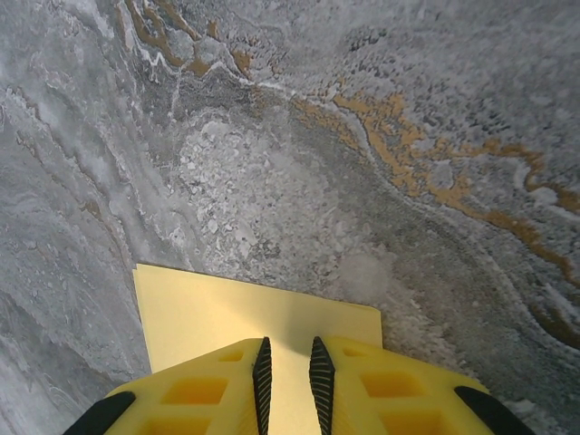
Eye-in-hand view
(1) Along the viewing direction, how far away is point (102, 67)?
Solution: 11.9cm
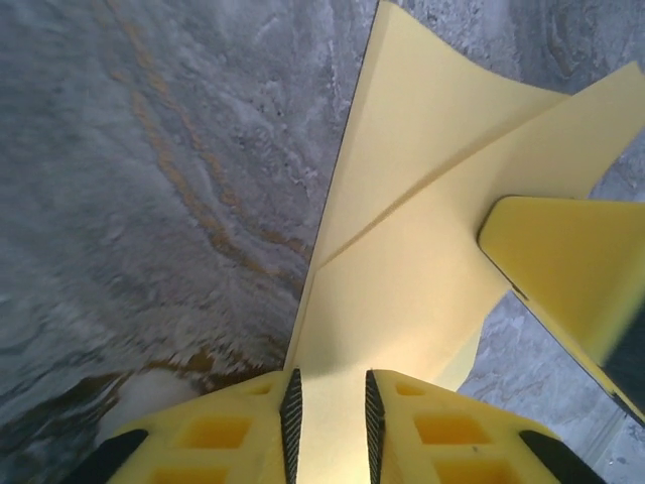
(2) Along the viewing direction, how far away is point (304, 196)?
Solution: 8.3cm
